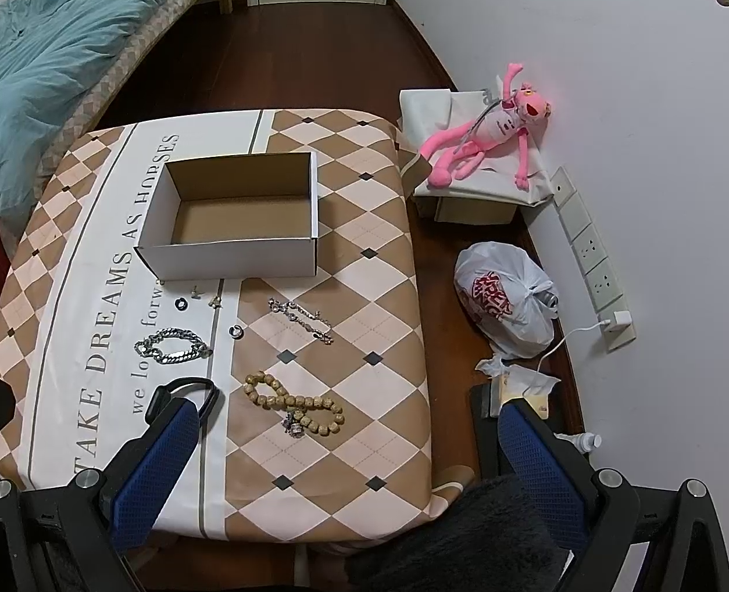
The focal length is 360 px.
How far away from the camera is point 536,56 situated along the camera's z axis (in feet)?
2.36

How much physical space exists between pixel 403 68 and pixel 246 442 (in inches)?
66.10

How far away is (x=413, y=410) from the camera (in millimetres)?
329

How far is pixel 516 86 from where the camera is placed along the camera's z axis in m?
0.81

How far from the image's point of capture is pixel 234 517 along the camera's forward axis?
26.4 cm

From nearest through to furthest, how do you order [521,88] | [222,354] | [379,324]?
[222,354] < [379,324] < [521,88]

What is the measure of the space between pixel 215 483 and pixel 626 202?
2.637 feet

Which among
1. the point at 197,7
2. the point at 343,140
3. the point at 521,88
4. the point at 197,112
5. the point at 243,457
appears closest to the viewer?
the point at 243,457

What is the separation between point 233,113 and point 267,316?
363 millimetres

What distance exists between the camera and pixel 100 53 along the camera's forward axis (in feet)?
1.66

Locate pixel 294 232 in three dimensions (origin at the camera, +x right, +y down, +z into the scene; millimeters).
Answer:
(-80, -73, 400)

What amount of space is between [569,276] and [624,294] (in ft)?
0.61

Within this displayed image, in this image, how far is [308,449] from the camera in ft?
0.99

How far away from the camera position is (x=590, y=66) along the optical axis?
551mm

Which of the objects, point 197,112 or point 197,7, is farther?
point 197,7

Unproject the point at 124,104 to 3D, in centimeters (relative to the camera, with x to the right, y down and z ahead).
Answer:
(-104.5, -85.5, 115.1)

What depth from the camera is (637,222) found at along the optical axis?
21.15 inches

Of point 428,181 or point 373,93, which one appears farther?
point 373,93

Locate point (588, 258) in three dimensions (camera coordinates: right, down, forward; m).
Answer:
(0.507, -0.086, 0.694)

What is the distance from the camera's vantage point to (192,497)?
0.27m

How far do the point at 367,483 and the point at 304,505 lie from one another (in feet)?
0.20

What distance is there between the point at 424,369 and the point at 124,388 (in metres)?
0.31
